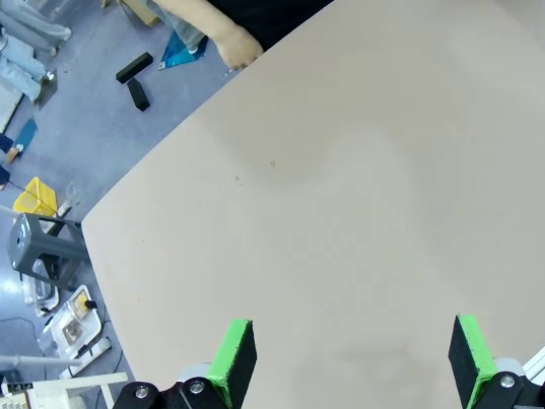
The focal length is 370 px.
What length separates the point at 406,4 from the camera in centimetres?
49.8

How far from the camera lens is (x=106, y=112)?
2179 mm

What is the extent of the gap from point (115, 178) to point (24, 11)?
2.030 metres

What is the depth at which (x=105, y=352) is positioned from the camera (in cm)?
159.3

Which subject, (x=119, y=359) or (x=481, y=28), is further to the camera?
(x=119, y=359)

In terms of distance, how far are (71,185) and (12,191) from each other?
0.946m

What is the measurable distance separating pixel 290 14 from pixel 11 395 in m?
1.536

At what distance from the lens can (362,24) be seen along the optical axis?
51.7 centimetres

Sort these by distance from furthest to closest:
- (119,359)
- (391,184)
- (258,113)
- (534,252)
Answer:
(119,359), (258,113), (391,184), (534,252)

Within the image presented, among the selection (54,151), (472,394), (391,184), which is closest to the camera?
(472,394)

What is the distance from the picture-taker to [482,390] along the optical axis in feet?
0.278

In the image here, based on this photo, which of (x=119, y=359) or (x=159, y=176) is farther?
(x=119, y=359)

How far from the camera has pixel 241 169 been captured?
1.732ft

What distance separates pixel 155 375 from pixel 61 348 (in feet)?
5.365

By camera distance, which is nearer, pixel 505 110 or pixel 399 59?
pixel 505 110

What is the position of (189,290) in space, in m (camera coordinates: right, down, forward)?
(-0.119, 0.122, 0.505)

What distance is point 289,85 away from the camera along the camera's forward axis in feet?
1.764

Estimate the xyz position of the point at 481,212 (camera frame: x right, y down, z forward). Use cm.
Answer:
(24.0, 0.9, 37.6)

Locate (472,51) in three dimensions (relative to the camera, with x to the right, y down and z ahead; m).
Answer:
(0.279, -0.217, 0.432)

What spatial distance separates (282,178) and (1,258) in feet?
9.204

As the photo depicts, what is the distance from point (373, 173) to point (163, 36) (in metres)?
2.209

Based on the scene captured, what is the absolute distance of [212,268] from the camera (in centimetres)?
50.0

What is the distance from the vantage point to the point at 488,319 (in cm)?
34.0
